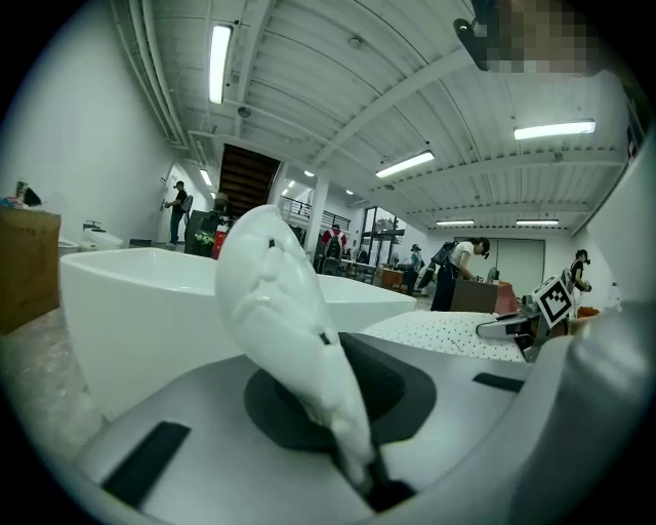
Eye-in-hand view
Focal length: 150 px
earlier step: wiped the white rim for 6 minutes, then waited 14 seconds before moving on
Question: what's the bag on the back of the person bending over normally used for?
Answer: carrying personal stuff around

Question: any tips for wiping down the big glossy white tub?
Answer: use a soft damp cloth and avoid anything abrasive so the shiny surface doesn't get scratched.

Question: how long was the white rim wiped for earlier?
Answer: 6 minutes

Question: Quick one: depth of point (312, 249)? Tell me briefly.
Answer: Point (312, 249) sits 10.8 ft from the camera.

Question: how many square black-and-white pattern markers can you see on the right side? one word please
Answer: one

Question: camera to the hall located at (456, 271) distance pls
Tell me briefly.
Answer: In camera coordinates, the hall located at (456, 271) has a depth of 5.3 ft.

